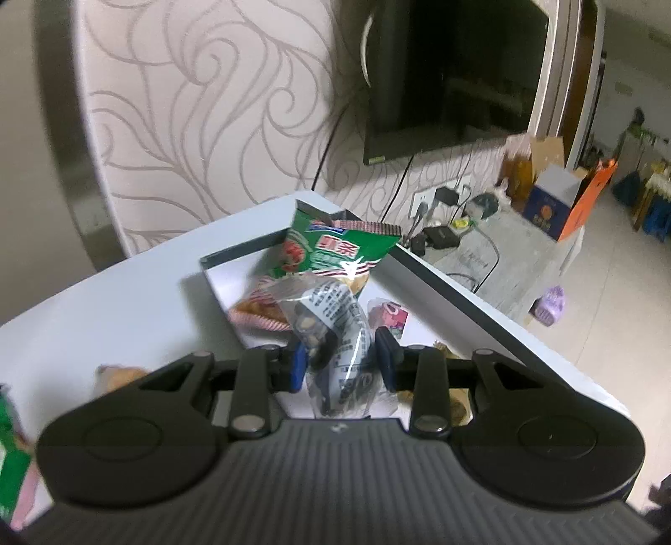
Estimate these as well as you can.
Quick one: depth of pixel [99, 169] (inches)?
Around 12.9 in.
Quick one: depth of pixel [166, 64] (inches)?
Around 12.5 in.
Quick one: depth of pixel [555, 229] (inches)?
Around 41.2 in.
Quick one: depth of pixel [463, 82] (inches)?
Around 24.1 in.
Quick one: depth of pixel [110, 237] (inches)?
Around 13.4 in.
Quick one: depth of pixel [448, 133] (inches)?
Around 27.0 in.
